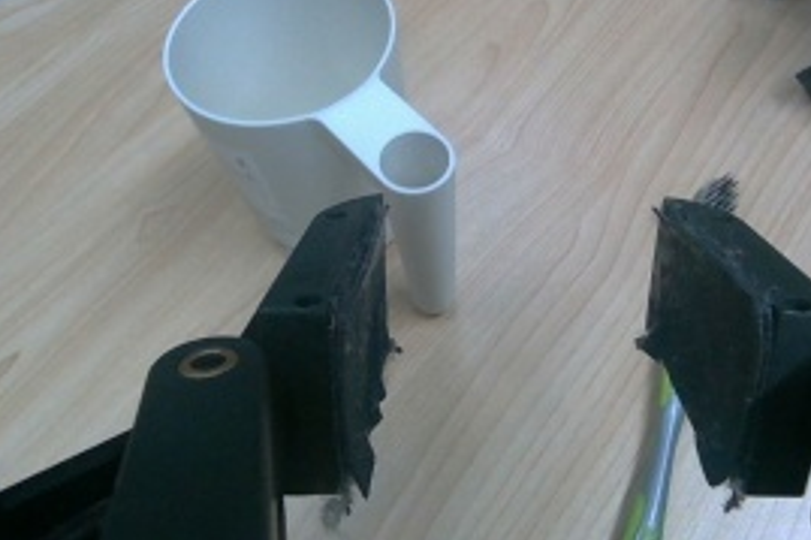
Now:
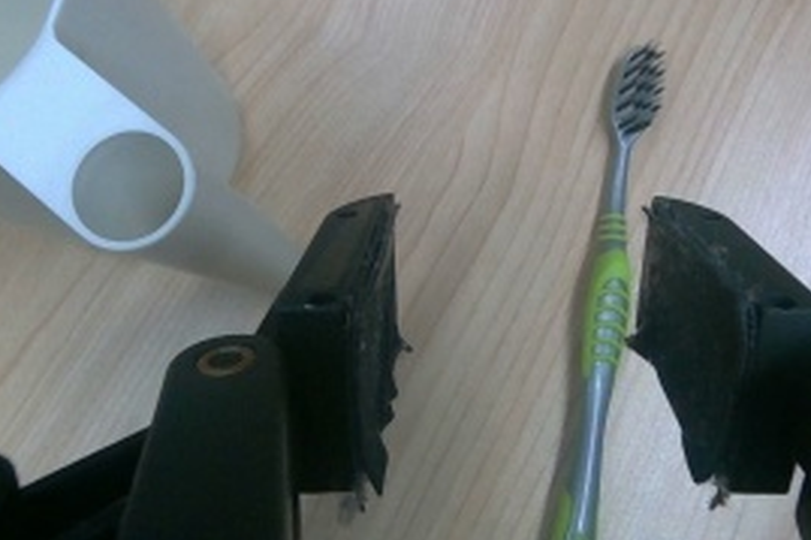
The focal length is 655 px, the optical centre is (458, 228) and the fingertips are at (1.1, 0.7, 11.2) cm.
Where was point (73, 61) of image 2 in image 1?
[388, 91]
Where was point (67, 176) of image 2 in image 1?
[378, 149]
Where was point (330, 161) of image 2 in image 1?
[477, 226]
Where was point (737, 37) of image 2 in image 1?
[793, 186]
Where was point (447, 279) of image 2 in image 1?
[557, 323]
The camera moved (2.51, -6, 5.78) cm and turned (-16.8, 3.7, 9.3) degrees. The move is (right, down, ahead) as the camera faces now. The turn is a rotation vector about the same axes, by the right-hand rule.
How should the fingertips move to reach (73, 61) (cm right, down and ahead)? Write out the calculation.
In image 1: (388, 91)
Lens distortion: small
Corrected for the turn = (388, 91) rotated by (16.8, -3.7, -9.3) degrees = (294, -112)
Shift in x = 294 - 73 = 221 px
Pixels from centre = 294 - 458 = -164 px
Depth = (focal length × move right - pixels from centre × move ahead) / shift = (655 × 2.51 - (-164) × 5.78) / 221 = (1644.05 - (-947.92)) / 221 = 2591.97 / 221 = 11.7 cm
Right of the camera = (x - centre x) × depth / focal length = (73 - 458) × 11.7 / 655 = -6.9 cm
Down from the camera = (y - centre y) × depth / focal length = (61 - 228) × 11.7 / 655 = -3.0 cm
Offset = (right, down, depth) - fingertips = (-6.9, -3.0, 11.7) - (1.1, 0.7, 11.2) = (-8.0, -3.7, 0.5) cm
Would closing now pinch that exact spot? no
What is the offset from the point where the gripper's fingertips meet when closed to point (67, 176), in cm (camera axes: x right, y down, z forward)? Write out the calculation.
In image 1: (378, 149)
Lens distortion: small
Corrected for the turn = (378, 149) rotated by (16.8, -3.7, -9.3) degrees = (297, -41)
Shift in x = 297 - 67 = 230 px
Pixels from centre = 297 - 458 = -161 px
Depth = (focal length × move right - pixels from centre × move ahead) / shift = (655 × 2.51 - (-161) × 5.78) / 230 = (1644.05 - (-930.58)) / 230 = 2574.63 / 230 = 11.2 cm
Right of the camera = (x - centre x) × depth / focal length = (67 - 458) × 11.2 / 655 = -6.7 cm
Down from the camera = (y - centre y) × depth / focal length = (176 - 228) × 11.2 / 655 = -0.9 cm
Offset = (right, down, depth) - fingertips = (-6.7, -0.9, 11.2) - (1.1, 0.7, 11.2) = (-7.8, -1.6, 0.0) cm
Would closing now pinch that exact spot? no
